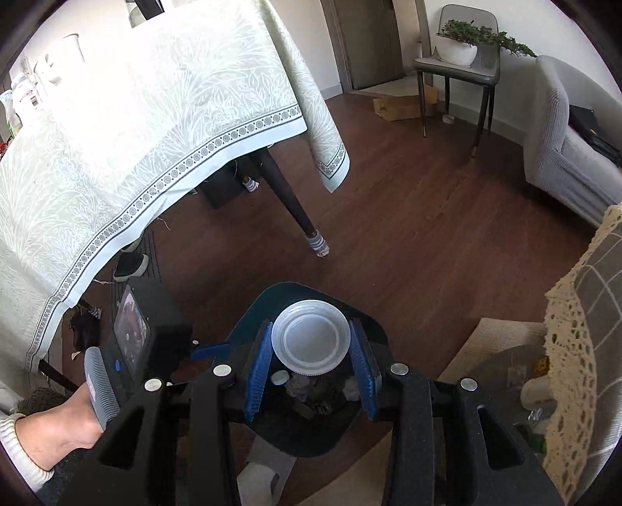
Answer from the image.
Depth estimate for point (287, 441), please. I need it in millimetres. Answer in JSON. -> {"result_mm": 271}
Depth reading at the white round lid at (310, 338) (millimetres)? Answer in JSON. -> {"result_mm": 121}
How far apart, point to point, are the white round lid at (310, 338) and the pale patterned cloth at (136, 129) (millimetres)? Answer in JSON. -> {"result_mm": 333}
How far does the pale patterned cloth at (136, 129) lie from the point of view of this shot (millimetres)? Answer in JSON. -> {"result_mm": 218}
